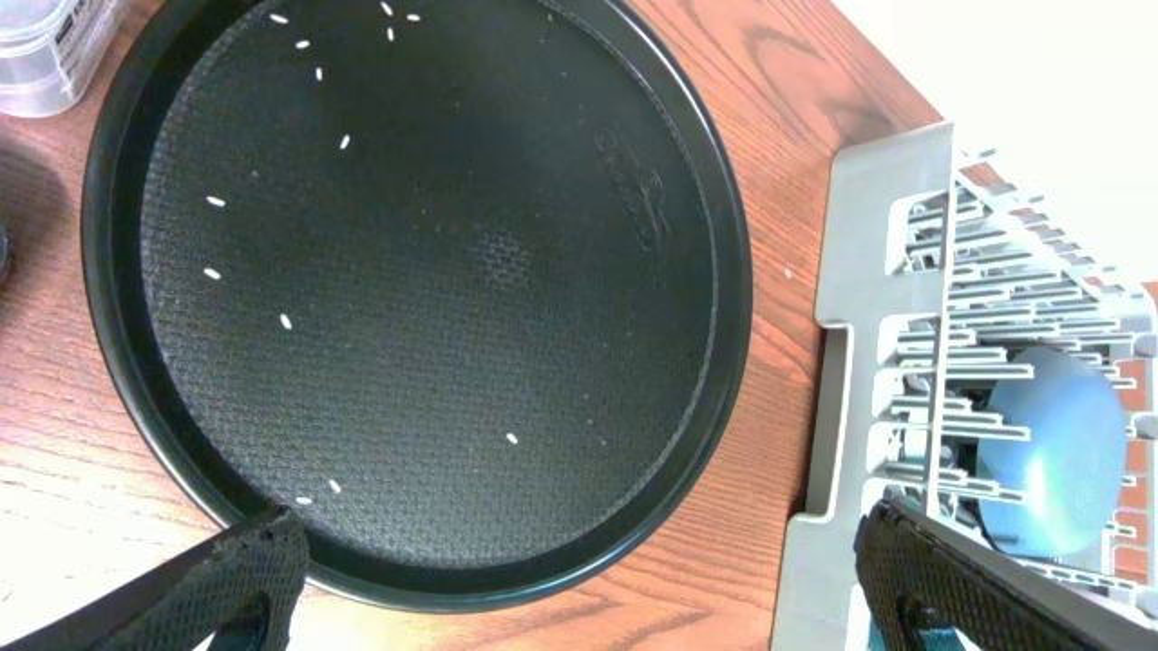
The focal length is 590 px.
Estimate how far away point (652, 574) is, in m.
0.374
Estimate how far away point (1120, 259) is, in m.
0.812
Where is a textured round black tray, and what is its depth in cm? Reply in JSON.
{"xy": [420, 264], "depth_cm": 30.0}
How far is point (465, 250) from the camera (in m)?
0.314
